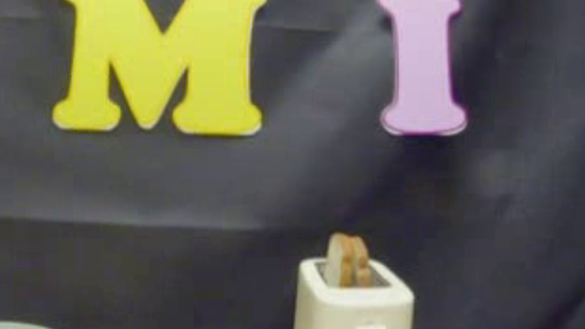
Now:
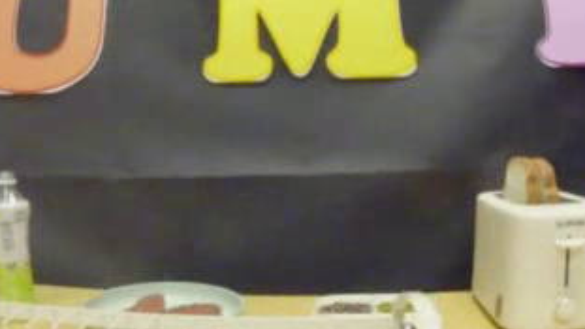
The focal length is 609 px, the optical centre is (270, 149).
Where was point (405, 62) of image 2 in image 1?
[249, 121]
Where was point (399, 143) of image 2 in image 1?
[236, 201]
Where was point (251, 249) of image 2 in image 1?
[89, 293]
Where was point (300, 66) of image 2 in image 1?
[146, 118]
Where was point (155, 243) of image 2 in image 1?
[2, 279]
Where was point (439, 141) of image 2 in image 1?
[274, 201]
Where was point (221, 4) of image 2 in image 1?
[75, 51]
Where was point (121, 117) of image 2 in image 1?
out of view
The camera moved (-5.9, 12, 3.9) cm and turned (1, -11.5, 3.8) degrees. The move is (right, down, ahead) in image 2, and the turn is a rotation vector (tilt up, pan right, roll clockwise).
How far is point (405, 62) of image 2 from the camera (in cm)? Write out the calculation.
In image 1: (249, 121)
Lens distortion: too large to triangulate
Estimated depth ≈ 95.9 cm
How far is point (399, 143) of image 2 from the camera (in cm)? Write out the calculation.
In image 1: (236, 201)
Lens distortion: too large to triangulate
Estimated depth ≈ 95.2 cm
